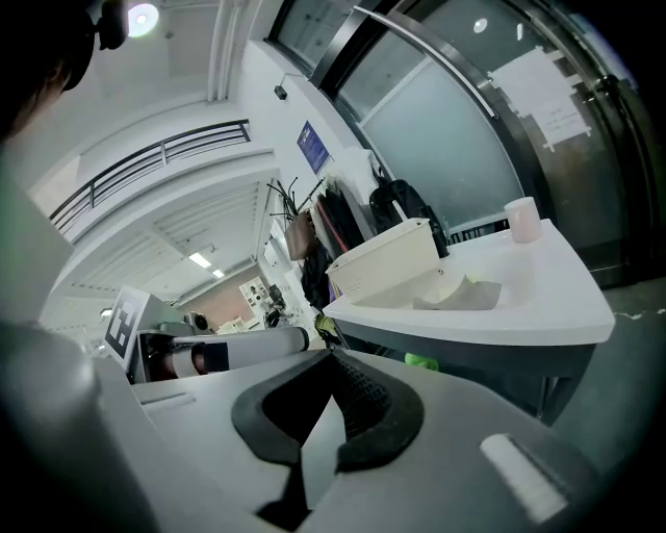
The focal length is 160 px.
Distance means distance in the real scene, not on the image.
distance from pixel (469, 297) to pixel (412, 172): 49 inches
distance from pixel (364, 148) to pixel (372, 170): 23 inches
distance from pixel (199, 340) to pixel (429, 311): 14 inches
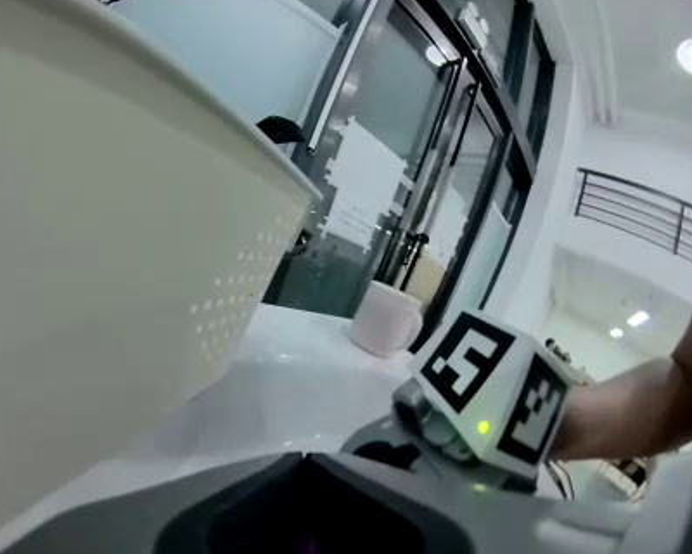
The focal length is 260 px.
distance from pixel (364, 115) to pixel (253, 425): 56 inches
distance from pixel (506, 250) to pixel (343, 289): 94 inches
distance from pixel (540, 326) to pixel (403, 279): 100 inches
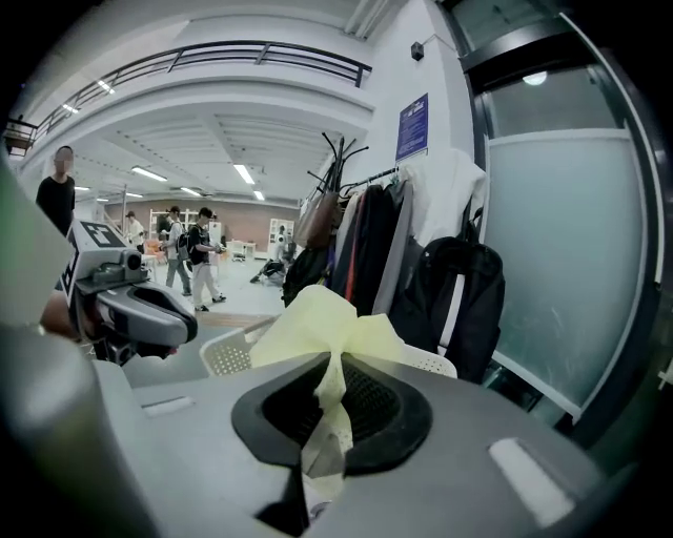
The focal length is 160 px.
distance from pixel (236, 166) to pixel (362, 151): 98 inches
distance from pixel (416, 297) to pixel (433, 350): 6 inches
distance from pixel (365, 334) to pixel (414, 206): 26 inches
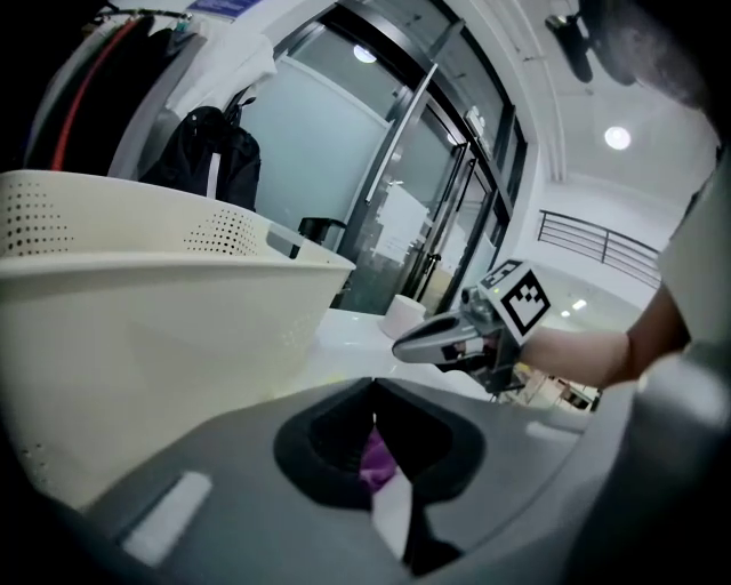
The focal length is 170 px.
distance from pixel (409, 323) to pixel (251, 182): 22 inches
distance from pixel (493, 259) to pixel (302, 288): 136 inches
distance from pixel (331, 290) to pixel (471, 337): 6 inches
